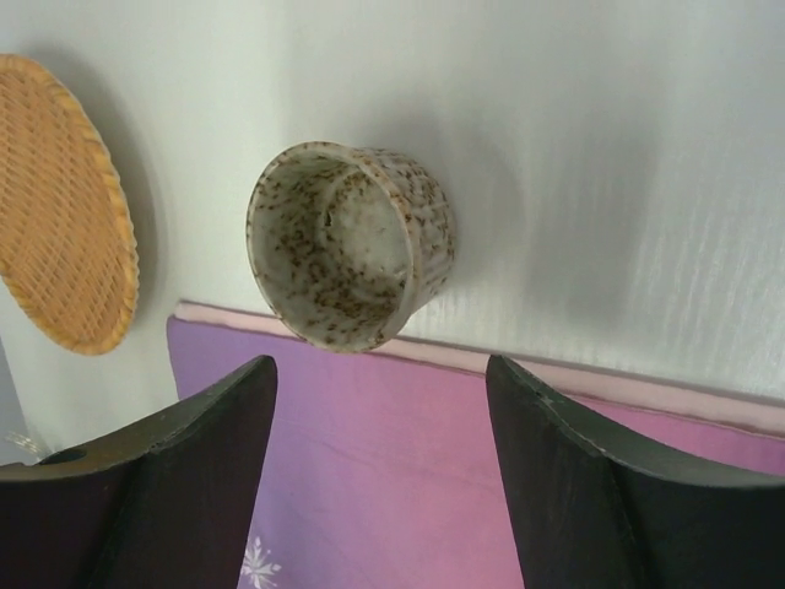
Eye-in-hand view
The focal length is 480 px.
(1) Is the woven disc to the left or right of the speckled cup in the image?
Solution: left
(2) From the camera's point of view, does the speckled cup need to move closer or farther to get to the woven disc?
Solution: farther
